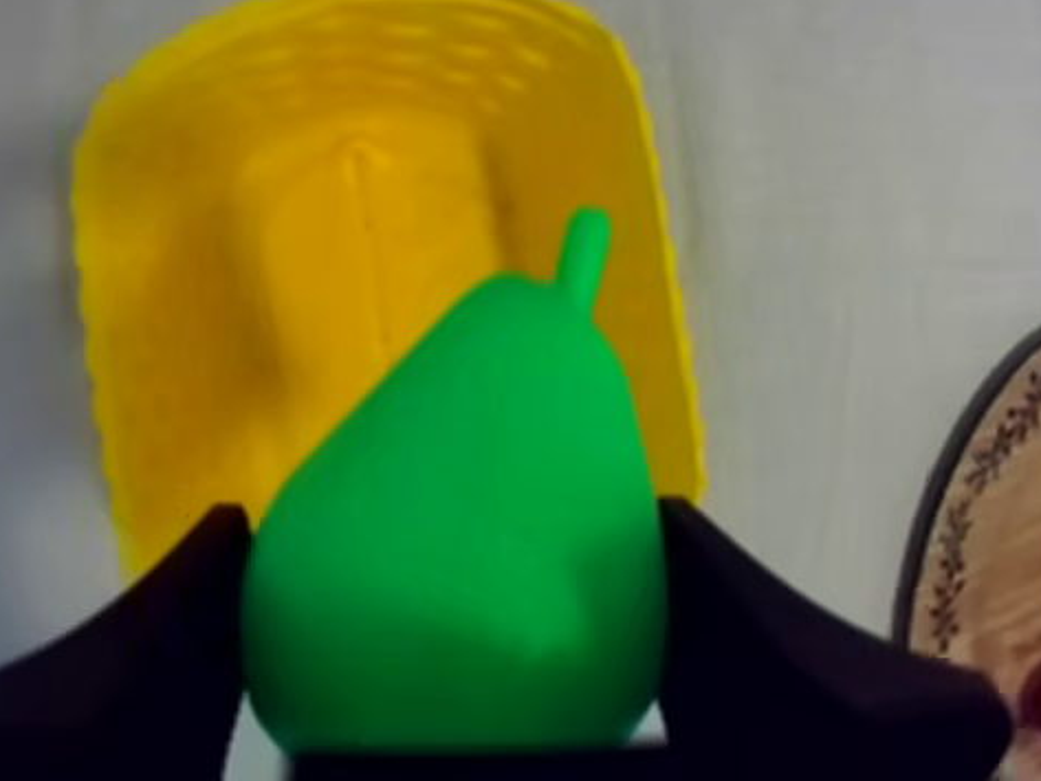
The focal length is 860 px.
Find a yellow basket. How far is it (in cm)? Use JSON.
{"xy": [346, 152], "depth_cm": 35.9}
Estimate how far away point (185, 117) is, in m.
0.291
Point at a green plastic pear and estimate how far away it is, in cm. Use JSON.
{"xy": [454, 599], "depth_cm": 10.5}
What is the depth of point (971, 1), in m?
0.379
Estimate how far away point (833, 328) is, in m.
0.381
